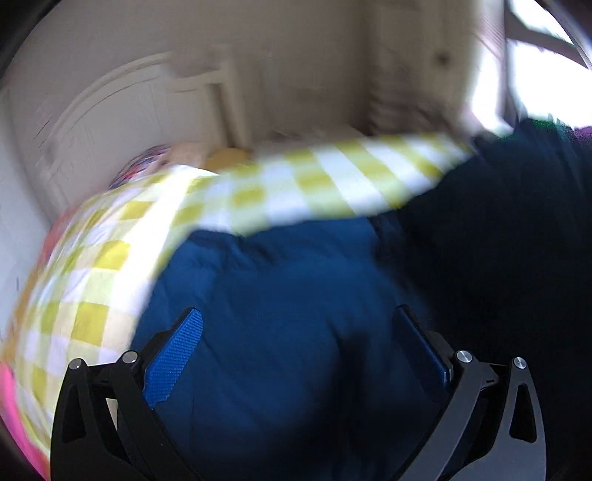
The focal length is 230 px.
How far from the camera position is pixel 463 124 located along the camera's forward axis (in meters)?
0.445

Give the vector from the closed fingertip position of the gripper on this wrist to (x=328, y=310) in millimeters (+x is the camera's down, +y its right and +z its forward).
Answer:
(16, 24, 38)

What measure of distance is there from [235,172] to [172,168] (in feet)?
0.487

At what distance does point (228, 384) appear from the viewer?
13.0cm

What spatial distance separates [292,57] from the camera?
0.810 metres

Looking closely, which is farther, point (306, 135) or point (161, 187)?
point (306, 135)

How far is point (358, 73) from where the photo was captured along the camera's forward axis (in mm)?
894

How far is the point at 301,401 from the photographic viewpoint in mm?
121

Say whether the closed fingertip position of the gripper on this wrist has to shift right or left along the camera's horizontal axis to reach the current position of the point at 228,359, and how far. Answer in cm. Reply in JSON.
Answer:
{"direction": "left", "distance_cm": 4.9}

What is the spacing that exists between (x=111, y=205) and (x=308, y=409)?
463mm

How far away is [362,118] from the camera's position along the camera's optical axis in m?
1.059

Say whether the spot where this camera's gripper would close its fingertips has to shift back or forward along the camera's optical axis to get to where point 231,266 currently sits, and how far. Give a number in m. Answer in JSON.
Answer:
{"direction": "forward", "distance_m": 0.076}

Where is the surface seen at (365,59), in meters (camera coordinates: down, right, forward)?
(-0.937, 0.343, 0.838)

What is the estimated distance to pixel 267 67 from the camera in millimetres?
822

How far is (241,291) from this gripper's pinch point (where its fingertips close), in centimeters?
7.3

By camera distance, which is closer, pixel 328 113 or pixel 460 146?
pixel 460 146

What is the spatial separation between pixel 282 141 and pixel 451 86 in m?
0.735

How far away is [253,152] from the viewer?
3.058ft

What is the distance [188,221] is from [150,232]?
66 mm

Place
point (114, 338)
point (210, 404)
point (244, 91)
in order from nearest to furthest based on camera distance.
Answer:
1. point (210, 404)
2. point (114, 338)
3. point (244, 91)

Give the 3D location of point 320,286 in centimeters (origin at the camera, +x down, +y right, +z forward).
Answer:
(3.4, 1.9, 18.7)

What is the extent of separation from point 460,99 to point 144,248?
0.789m

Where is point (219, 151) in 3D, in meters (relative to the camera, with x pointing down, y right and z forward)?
(-0.447, -0.372, 0.993)

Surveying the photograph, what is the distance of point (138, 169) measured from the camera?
695mm

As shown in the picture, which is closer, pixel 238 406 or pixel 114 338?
pixel 238 406

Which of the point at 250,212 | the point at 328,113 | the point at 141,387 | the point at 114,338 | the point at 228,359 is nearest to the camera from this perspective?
the point at 141,387

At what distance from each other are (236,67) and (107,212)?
2.925 feet
